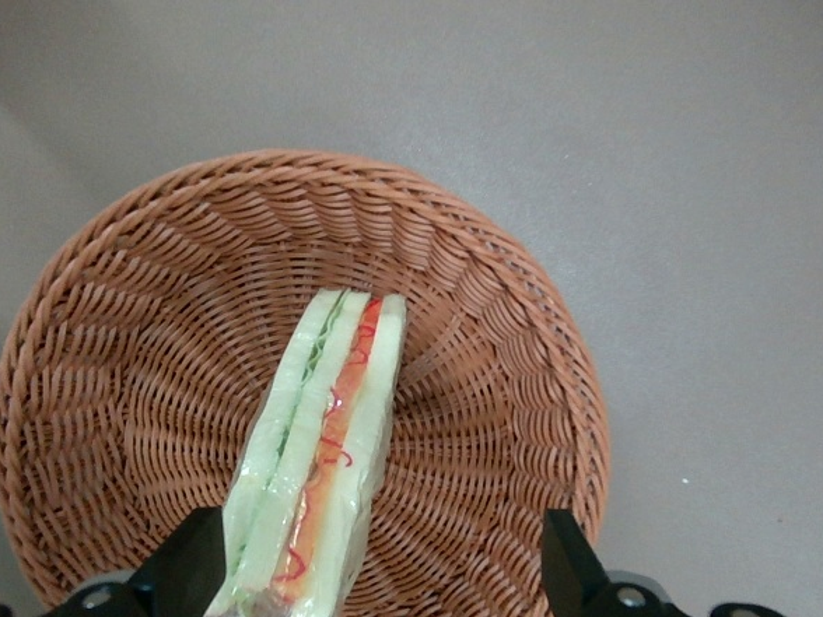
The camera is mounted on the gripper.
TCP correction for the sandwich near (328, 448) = Left by 27 millimeters, up by 3 millimeters
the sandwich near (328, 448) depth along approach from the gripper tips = 50 millimeters
